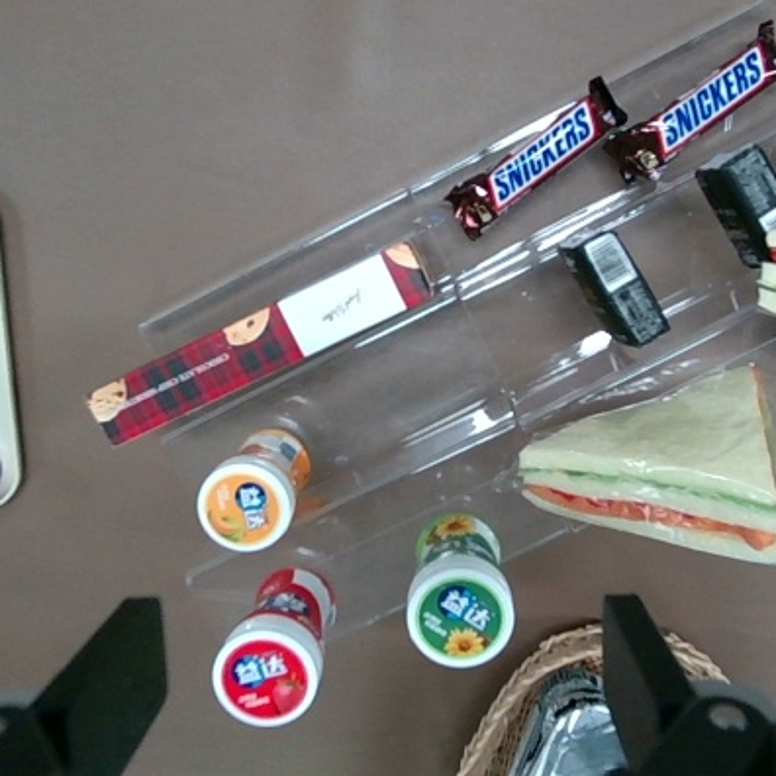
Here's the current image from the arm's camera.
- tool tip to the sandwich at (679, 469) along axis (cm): 22.3
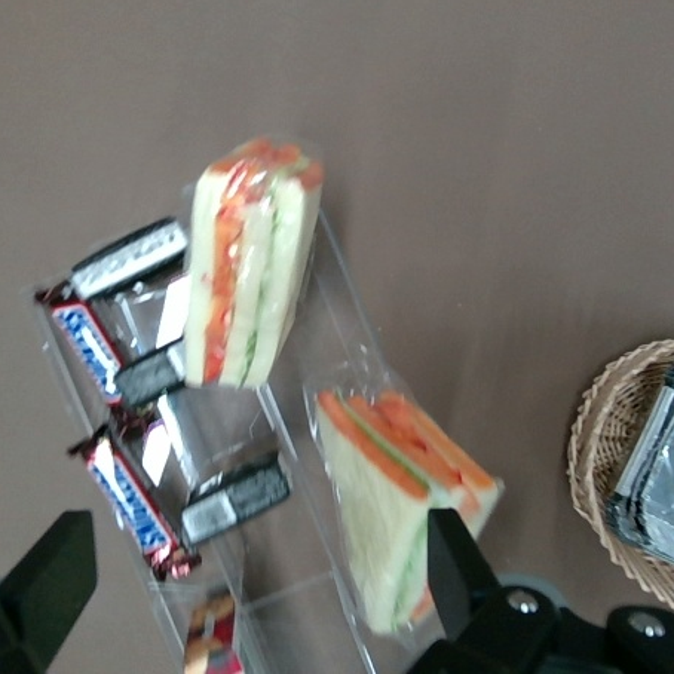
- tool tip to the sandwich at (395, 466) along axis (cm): 12.2
